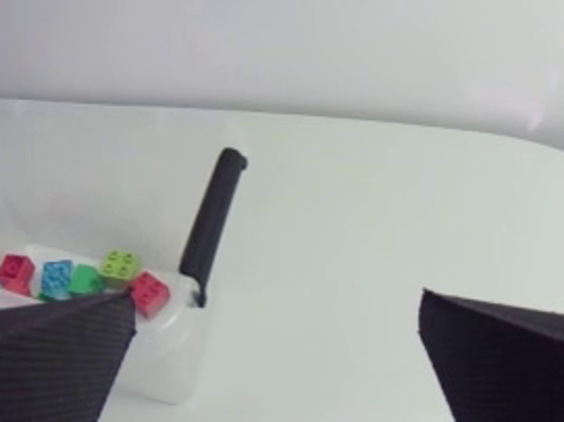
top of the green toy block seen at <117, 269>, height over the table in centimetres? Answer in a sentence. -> It reaches 2.6 centimetres.
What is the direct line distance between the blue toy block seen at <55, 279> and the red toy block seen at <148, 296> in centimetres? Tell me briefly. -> Just about 10.2 centimetres.
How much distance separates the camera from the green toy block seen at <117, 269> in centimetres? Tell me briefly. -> 43.4 centimetres or so.
